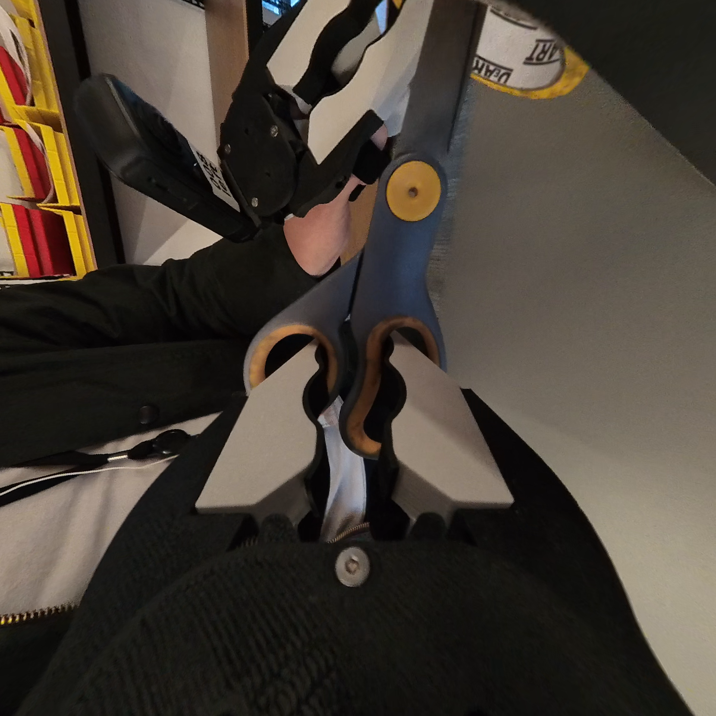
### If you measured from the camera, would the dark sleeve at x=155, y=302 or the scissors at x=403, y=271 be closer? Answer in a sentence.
Between the dark sleeve at x=155, y=302 and the scissors at x=403, y=271, the one closer to the camera is the scissors.

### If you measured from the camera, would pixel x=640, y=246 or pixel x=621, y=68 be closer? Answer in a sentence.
Between pixel x=640, y=246 and pixel x=621, y=68, the one closer to the camera is pixel x=621, y=68.

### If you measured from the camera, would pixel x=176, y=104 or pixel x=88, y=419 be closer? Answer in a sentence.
Between pixel x=176, y=104 and pixel x=88, y=419, the one closer to the camera is pixel x=88, y=419.

